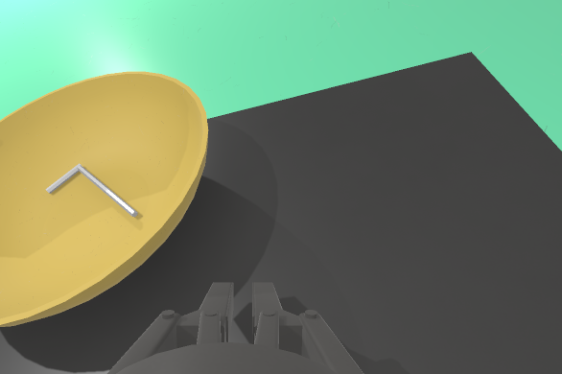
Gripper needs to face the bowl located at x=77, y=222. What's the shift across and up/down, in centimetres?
Approximately 11.4 cm to the left and 2.5 cm up.
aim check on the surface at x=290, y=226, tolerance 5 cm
yes
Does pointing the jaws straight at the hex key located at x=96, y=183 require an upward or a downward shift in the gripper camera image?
Up, toward the hex key located at x=96, y=183.
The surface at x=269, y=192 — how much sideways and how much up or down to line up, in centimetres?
That's 1.5 cm to the right and 4.6 cm up.
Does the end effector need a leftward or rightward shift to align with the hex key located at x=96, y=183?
For the hex key located at x=96, y=183, it's left.
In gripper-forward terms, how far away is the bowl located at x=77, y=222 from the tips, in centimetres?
Approx. 7.5 cm.
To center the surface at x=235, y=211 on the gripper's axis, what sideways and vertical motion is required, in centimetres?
0.6 cm to the left and 3.4 cm up should do it.
